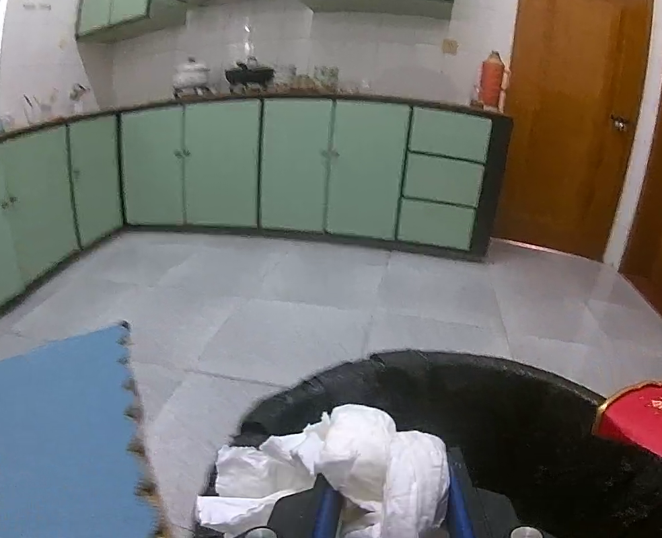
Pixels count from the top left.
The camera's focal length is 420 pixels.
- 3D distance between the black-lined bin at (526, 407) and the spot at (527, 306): 143 centimeters.
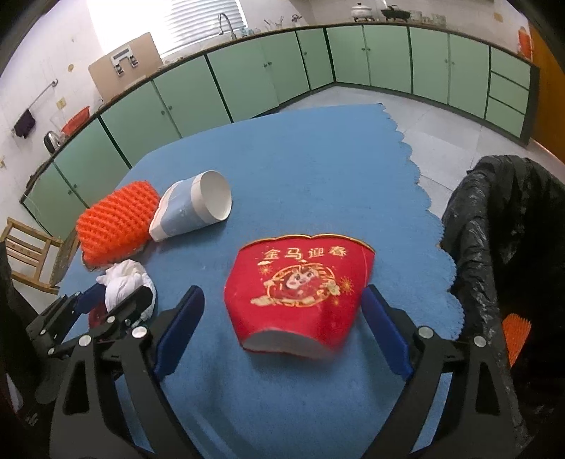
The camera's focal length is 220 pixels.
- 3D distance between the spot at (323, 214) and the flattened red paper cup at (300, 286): 9 centimeters.
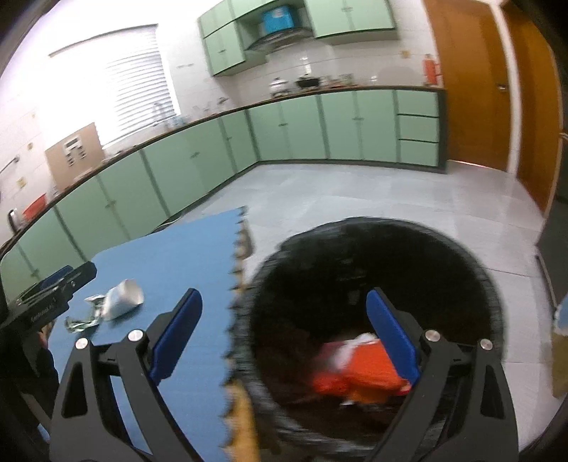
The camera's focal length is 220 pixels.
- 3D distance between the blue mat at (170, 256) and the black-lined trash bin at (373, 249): 38 centimeters.
